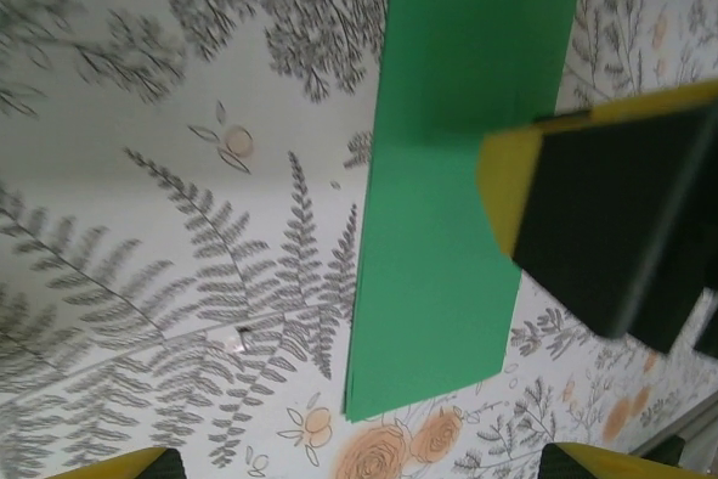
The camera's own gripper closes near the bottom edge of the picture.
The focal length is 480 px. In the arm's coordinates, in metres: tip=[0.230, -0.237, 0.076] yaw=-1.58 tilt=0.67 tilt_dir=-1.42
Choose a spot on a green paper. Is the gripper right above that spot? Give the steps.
Green paper: pixel (473, 67)
Going straight down, the gripper lands at: (227, 351)
Gap right in the image: about 0.099 m
Gap up in the image: about 0.081 m
Image right, in the arm's axes = (cos(yaw), sin(yaw)) = (cos(-1.58), sin(-1.58)) = (-0.009, -1.000)
Image up, in the arm's axes = (-sin(yaw), cos(yaw)) = (1.000, -0.009)
Move = gap right * image right + gap up * image up = 0.099 * (-0.009, -1.000) + 0.081 * (1.000, -0.009) = (0.080, -0.100) m
Target = tip + move = (0.230, -0.237) + (0.080, -0.100) = (0.310, -0.337) m
Length of the move = sqrt(0.080^2 + (-0.100)^2) = 0.128 m
Lined up (within 0.02 m)? 0.128 >= 0.02, so no
